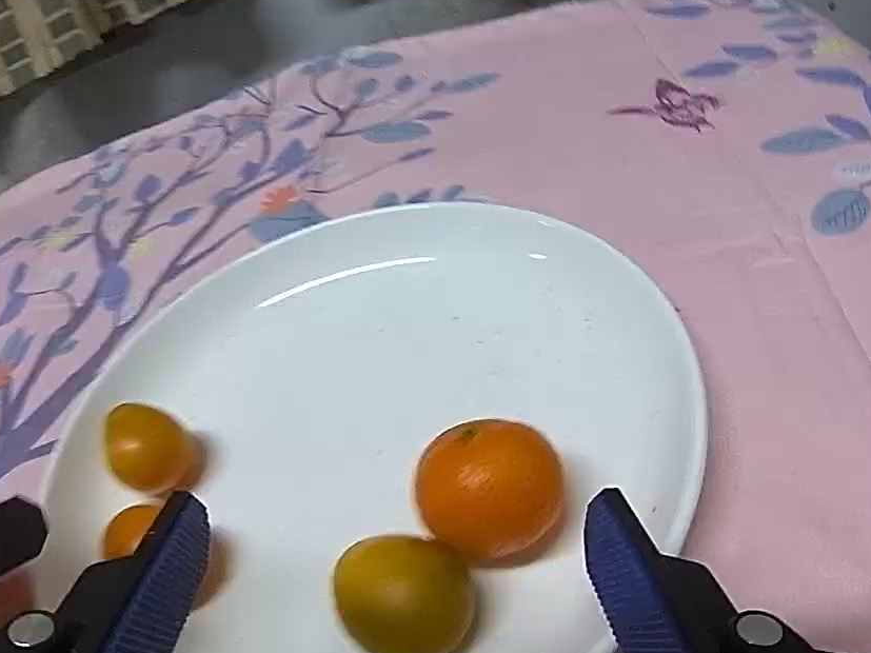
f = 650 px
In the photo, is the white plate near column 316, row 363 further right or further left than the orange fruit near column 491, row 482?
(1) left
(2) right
1
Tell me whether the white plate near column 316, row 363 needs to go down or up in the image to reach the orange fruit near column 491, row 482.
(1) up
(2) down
2
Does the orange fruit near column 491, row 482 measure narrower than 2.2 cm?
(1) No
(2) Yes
1
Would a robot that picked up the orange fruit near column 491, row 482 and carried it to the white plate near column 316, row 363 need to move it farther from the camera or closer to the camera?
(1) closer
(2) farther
2
